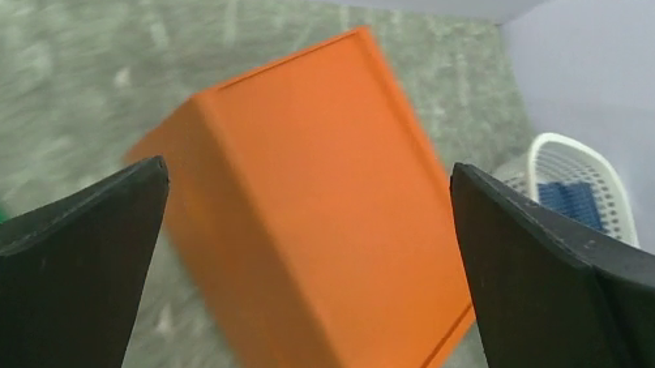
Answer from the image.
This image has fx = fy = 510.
Q: Tool tip moves 200 millimetres along its heading. Still short of the orange box seen at <308, 218> afterwards?
A: No
